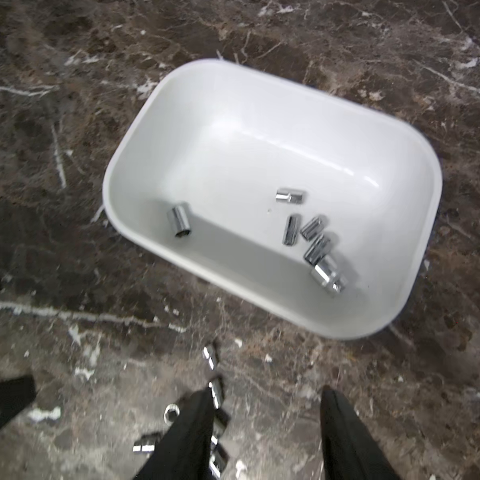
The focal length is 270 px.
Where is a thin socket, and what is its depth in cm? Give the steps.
Position in the image: (295, 221)
Endpoints: (288, 245), (295, 214)
Size in pixels = sqrt((295 - 288)^2 + (245 - 214)^2) = 32 px
Real size ≈ 2.9 cm
Depth = focal length * real size / size in pixels = 270 * 2.9 / 32 = 24.5 cm
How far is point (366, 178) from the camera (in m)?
0.261
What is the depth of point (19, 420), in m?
0.243
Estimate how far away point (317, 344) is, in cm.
23.7
